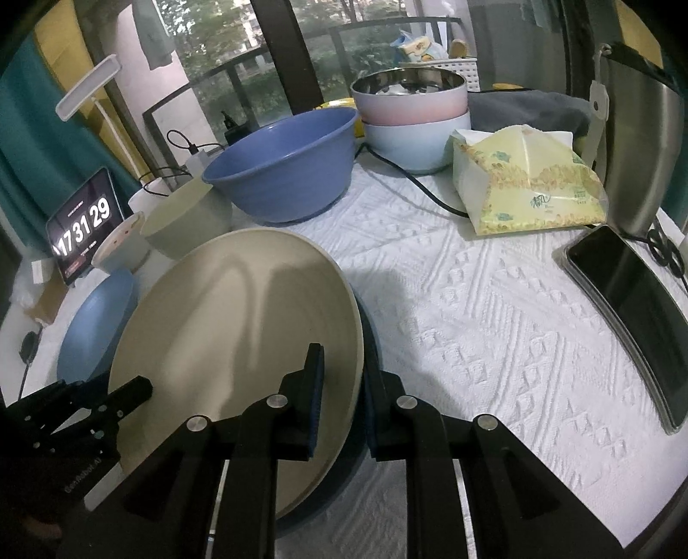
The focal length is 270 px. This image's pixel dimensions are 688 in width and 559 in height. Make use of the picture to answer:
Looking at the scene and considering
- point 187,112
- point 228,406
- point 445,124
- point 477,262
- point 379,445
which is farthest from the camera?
point 187,112

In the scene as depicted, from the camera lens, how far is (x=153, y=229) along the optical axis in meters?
0.260

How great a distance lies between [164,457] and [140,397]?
0.127 metres

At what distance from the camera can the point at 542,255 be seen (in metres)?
0.150

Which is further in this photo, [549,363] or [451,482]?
[549,363]

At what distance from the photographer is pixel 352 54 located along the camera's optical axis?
1417mm

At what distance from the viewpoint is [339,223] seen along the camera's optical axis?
0.240 m

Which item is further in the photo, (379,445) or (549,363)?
(549,363)

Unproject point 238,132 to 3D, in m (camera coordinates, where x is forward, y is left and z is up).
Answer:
(0.339, 0.157, 0.228)

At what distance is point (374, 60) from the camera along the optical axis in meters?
1.576

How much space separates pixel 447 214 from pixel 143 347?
0.896ft

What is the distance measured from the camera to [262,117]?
1.655m

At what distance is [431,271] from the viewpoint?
6.84 inches

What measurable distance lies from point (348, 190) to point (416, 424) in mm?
252

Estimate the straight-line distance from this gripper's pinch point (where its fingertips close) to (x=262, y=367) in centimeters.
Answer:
5.9

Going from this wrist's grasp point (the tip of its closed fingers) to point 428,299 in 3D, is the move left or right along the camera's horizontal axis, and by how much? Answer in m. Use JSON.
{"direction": "right", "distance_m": 0.055}

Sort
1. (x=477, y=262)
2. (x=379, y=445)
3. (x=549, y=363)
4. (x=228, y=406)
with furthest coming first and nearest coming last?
(x=477, y=262) → (x=228, y=406) → (x=549, y=363) → (x=379, y=445)

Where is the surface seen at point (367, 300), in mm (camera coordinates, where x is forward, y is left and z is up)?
(174, -18, -13)

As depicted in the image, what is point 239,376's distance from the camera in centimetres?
15.6

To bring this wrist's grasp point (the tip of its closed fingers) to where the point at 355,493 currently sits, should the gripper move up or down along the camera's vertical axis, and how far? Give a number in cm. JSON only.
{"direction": "down", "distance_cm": 6.6}

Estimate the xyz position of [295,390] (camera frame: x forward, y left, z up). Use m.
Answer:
(0.088, 0.016, -0.039)

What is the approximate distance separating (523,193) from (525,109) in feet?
0.644

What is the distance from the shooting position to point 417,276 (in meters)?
0.175

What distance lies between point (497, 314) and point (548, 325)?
0.036 meters

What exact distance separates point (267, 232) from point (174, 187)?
1.346 ft

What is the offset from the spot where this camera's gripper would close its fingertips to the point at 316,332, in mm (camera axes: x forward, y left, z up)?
(17, 15, 7)

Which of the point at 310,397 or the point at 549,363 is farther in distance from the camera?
the point at 549,363
